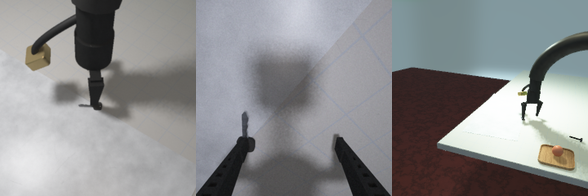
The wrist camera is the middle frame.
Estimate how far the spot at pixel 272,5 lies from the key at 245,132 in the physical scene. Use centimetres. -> 10.7
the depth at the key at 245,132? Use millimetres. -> 120
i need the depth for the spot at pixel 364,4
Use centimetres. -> 8.3
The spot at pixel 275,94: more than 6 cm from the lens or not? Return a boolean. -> True
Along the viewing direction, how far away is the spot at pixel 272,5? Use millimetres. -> 82
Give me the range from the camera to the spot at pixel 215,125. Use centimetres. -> 11.9
